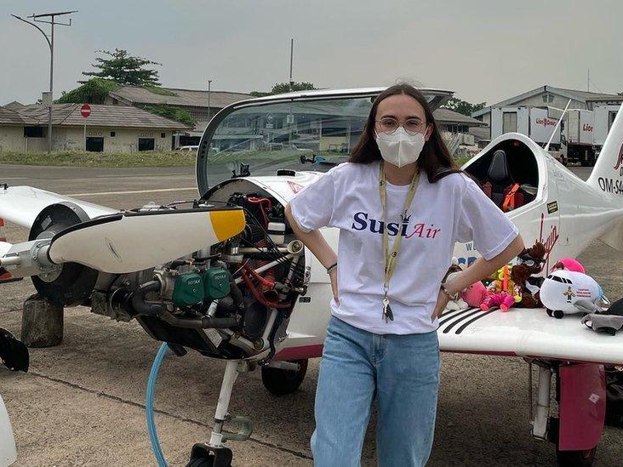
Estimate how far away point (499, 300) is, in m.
4.562
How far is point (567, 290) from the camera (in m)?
4.227
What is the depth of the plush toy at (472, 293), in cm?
459.0
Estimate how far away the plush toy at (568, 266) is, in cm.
479.3
